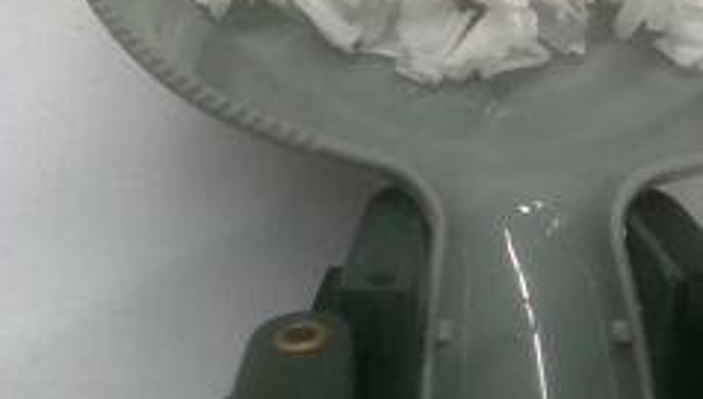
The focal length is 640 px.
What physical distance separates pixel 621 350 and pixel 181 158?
0.424 ft

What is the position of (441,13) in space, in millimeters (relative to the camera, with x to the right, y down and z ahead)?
(18, -37, 124)

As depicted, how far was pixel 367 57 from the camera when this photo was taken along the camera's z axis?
12.8 centimetres

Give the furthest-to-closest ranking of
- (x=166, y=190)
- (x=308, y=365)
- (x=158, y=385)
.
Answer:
(x=166, y=190) > (x=158, y=385) > (x=308, y=365)

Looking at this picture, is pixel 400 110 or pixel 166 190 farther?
pixel 166 190

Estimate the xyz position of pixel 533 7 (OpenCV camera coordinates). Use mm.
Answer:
(36, -38, 121)

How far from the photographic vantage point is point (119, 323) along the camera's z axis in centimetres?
15.2

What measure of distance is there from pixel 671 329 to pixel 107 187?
0.461ft

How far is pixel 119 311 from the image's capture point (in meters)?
0.153

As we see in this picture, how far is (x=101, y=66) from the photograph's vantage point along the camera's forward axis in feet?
0.633

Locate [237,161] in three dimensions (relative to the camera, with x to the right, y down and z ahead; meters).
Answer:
(-0.029, -0.010, 0.175)

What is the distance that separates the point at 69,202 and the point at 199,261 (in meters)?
0.036

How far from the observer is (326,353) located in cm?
6.6

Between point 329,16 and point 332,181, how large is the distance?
0.185ft

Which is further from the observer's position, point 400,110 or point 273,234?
point 273,234

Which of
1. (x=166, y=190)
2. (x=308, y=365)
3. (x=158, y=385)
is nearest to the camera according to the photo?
(x=308, y=365)

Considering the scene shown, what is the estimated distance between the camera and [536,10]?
0.121m

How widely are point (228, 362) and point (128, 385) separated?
0.020m

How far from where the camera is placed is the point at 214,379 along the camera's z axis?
0.475 ft

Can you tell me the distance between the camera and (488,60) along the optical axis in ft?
0.406

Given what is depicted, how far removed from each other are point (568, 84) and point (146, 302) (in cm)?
10.5

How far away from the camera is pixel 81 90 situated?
18.8 cm
